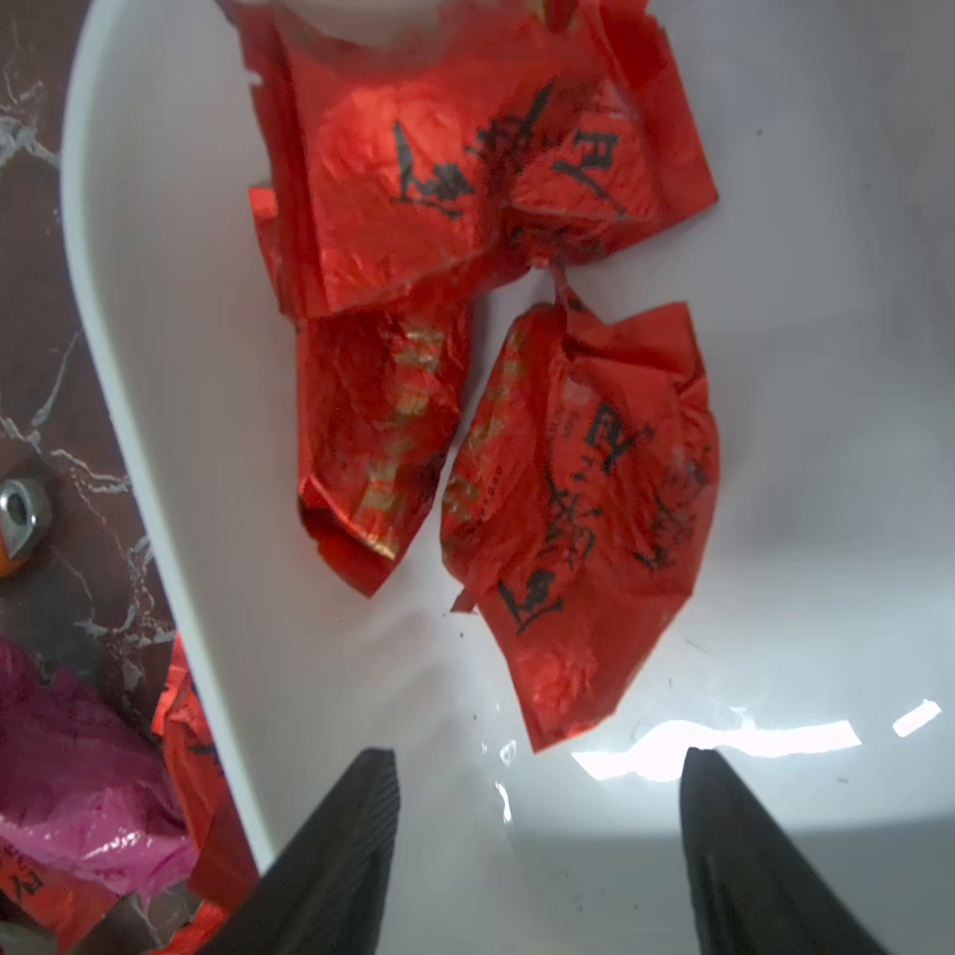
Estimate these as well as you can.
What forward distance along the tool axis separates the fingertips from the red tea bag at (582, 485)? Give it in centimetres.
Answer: approximately 3.1 centimetres
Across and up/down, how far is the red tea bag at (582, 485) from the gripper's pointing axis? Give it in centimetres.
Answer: right 0.9 centimetres / up 3.8 centimetres
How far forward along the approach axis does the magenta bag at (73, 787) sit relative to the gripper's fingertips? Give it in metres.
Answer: approximately 0.055 metres
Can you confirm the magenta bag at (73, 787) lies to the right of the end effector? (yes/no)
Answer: no
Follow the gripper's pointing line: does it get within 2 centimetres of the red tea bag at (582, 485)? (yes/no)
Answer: no
